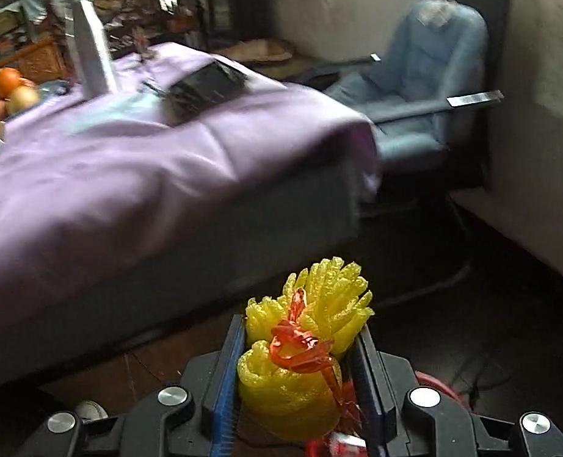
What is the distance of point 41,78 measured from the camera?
125.2cm

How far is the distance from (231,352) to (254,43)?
179.8 centimetres

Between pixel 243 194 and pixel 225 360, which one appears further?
pixel 243 194

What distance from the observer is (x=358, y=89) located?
113.0cm

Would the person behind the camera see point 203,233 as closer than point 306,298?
No

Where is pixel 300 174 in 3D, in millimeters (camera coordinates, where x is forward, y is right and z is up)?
(291, 14, 42)

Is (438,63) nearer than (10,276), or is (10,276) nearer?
(10,276)

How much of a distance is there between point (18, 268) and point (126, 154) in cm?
13.3

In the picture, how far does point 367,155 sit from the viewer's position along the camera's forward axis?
1.102 feet

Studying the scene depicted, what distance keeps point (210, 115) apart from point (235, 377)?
27.9cm

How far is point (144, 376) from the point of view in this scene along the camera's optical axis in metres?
1.016

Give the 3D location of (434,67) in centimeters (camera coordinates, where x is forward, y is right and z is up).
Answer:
(86.2, 39.5, 42.4)

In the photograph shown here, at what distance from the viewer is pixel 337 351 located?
100 mm

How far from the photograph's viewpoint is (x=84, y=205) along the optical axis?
24.0 centimetres

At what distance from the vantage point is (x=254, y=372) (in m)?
0.096

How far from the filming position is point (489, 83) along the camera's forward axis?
0.696m

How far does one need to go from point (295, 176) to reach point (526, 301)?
1021 mm

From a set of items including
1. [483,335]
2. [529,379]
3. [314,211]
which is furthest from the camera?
[483,335]

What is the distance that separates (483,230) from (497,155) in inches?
10.94

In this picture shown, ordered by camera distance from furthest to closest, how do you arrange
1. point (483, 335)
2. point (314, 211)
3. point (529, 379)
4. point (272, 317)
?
1. point (483, 335)
2. point (529, 379)
3. point (314, 211)
4. point (272, 317)

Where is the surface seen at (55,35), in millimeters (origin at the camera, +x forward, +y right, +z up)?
(697, -551, 463)

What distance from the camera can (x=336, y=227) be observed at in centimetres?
33.7

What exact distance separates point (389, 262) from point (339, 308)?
3.811ft
